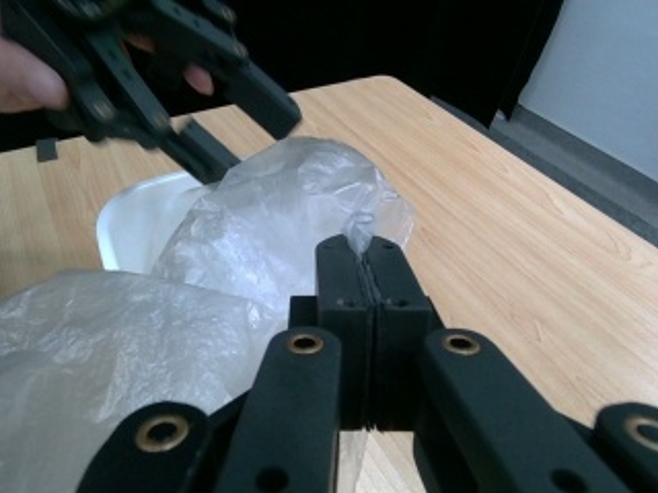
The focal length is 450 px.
camera depth of the spot at pixel (x=173, y=46) = 21.6 centimetres.
camera depth of the spot at pixel (x=126, y=200) = 22.1 centimetres.
camera depth of the spot at pixel (x=416, y=268) = 42.9 centimetres.
camera depth of the spot at pixel (x=607, y=288) = 43.4 centimetres.
